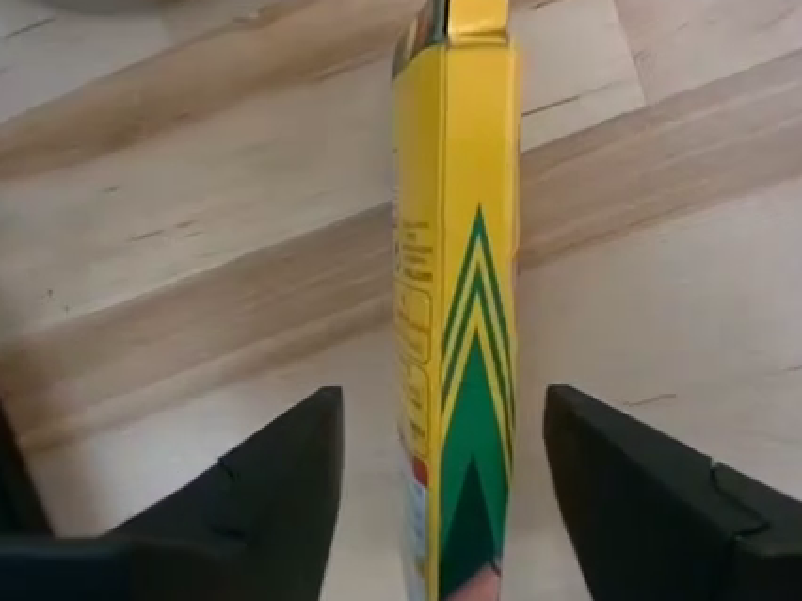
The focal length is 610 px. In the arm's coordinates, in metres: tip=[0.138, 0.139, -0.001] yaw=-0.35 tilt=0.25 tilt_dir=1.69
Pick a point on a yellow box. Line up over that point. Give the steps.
Yellow box: at (456, 296)
Going straight down, the gripper lands at: (449, 408)
Error right in the picture ≈ 0.002 m
Error up in the picture ≈ 0.022 m
Picture right, in the arm's axes = (cos(yaw), sin(yaw)) = (cos(-0.35), sin(-0.35)) = (0.939, -0.343)
Picture up, in the arm's axes = (-sin(yaw), cos(yaw)) = (0.343, 0.939)
Move = error right * picture right + error up * picture up = 0.002 * (0.939, -0.343) + 0.022 * (0.343, 0.939) = (0.009, 0.020) m
New position = tip + move = (0.138, 0.139) + (0.009, 0.020) = (0.147, 0.159) m
Length of the move = sqrt(0.009^2 + 0.020^2) = 0.022 m
Lined up to begin with (within 0.02 m)? 0.022 >= 0.02, so no
